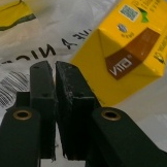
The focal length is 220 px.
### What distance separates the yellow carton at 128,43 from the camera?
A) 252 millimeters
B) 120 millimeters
B) 120 millimeters

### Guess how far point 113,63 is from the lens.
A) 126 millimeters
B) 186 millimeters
A) 126 millimeters

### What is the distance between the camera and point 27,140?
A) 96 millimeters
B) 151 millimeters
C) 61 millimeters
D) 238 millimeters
C) 61 millimeters

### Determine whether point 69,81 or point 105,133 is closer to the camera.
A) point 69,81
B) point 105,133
B) point 105,133

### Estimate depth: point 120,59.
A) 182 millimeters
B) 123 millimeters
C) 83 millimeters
B) 123 millimeters

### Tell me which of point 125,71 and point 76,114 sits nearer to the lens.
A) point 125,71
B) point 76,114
B) point 76,114

